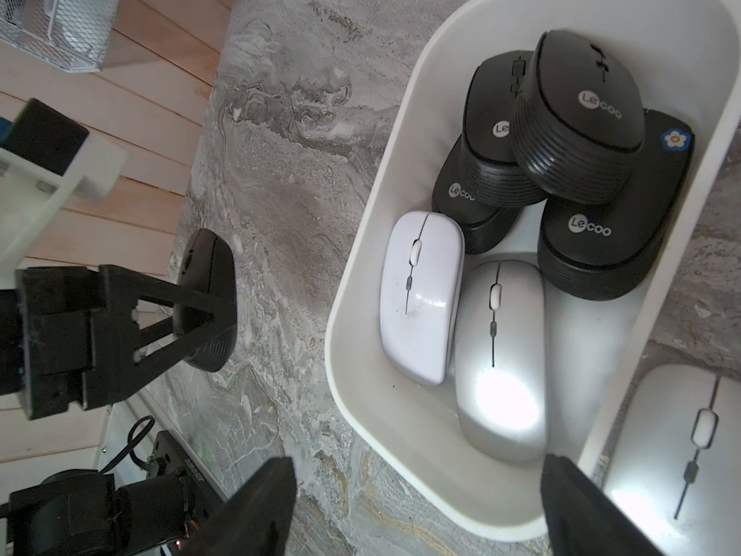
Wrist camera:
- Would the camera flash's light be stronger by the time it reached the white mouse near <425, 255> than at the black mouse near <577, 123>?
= no
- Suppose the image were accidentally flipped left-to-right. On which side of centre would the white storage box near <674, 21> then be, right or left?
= left
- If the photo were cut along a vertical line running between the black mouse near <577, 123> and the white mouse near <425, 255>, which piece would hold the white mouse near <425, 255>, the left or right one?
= left
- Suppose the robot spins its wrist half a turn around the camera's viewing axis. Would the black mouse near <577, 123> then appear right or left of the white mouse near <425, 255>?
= left
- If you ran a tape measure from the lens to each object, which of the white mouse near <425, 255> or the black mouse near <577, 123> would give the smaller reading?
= the black mouse
